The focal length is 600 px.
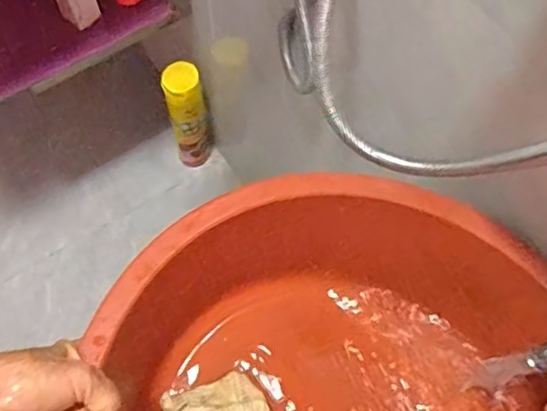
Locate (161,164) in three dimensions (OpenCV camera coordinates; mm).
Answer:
(-236, -86, 1204)

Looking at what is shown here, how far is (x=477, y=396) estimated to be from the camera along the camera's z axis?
0.527 m

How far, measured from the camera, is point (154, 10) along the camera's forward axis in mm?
869

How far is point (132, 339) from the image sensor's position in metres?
0.500

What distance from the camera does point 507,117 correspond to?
47.9cm

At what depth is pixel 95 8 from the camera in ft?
2.752

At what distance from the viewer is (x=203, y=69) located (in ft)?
3.445

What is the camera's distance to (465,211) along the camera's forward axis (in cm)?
47.8

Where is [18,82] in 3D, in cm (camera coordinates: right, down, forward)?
(-35.8, -17.1, 78.9)

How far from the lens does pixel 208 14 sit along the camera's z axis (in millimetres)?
956

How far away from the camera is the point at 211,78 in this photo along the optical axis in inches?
41.69

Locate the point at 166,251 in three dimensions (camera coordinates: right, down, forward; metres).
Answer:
(-0.080, 0.033, 0.429)

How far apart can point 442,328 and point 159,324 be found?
0.249 meters
